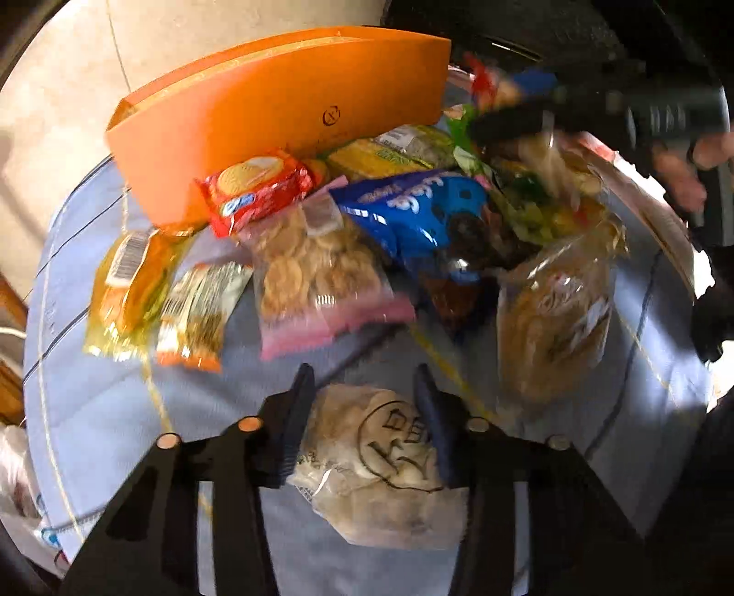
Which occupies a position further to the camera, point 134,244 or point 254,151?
point 254,151

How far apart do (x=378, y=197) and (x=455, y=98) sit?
1.145 ft

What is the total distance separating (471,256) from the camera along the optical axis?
137 mm

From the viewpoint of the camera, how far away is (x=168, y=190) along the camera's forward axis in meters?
0.15

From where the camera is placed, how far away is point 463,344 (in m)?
0.15

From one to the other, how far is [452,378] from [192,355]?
0.459 feet

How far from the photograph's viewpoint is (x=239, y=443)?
67mm

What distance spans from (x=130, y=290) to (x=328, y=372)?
0.13m

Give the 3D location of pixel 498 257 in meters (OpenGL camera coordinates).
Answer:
(0.076, 0.025, -0.141)

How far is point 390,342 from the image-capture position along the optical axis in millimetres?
147

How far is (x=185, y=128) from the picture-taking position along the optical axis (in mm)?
130

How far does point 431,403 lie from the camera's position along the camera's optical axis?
0.280 feet

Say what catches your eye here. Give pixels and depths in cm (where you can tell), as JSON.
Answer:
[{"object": "pale wrapped pastry", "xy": [371, 463], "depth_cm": 8.4}, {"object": "blue cloth", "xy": [114, 412]}]

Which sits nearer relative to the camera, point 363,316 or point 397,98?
point 363,316

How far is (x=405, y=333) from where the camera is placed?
5.90 inches

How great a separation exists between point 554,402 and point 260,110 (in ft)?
0.88

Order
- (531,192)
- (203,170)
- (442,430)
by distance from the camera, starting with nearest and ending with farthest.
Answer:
(442,430), (203,170), (531,192)

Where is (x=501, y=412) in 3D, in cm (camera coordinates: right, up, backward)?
(7.3, -5.7, -12.7)
